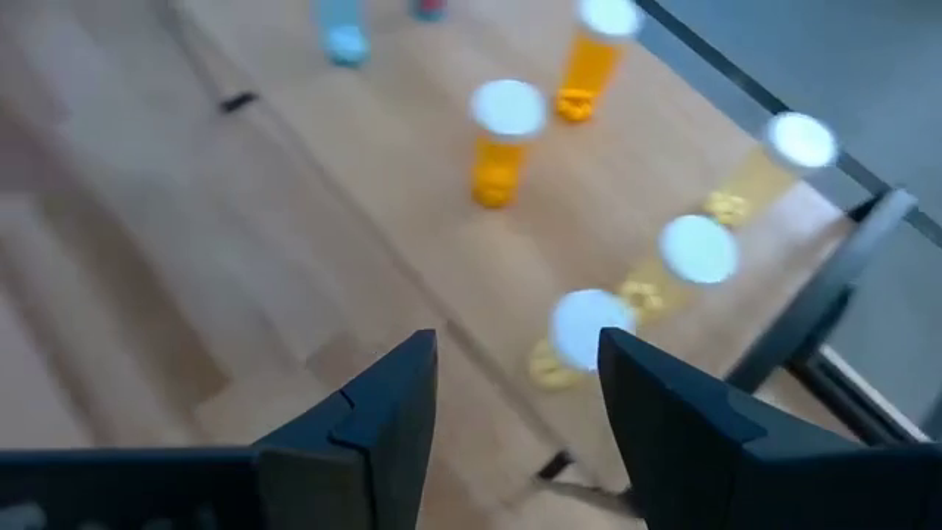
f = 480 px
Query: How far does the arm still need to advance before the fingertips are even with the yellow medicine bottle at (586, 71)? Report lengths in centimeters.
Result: 15 cm
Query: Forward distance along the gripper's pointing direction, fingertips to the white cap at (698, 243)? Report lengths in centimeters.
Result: 6 cm
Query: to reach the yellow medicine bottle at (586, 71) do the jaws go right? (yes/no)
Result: yes
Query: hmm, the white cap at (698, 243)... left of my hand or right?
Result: right
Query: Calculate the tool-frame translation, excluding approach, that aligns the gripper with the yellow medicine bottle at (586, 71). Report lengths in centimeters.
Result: right by 4 cm, up by 6 cm
